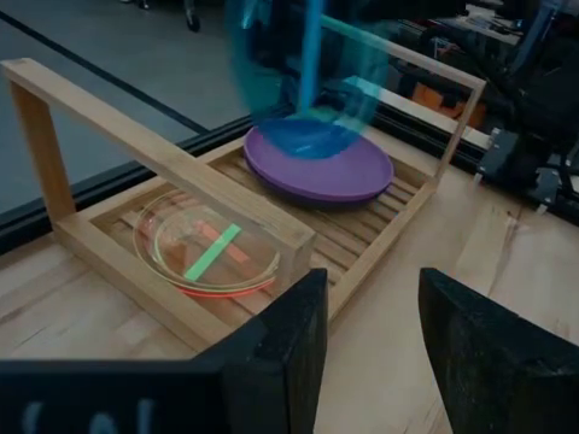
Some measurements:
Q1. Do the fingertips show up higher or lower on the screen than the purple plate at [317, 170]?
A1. The fingertips are lower in the camera image.

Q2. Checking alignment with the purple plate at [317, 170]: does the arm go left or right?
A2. Relative to the end effector, the purple plate at [317, 170] falls on the left.

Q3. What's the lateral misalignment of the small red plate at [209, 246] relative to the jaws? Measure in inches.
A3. Lining my fingers up with the small red plate at [209, 246] takes a sideways move of 5.8 inches left.

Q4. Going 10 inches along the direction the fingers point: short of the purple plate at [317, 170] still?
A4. Yes

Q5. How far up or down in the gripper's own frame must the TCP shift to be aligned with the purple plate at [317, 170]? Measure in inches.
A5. For the arm to point straight at the purple plate at [317, 170], its up/down shift in the gripper frame is 2.4 inches down.

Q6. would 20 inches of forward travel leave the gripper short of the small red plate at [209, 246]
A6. No

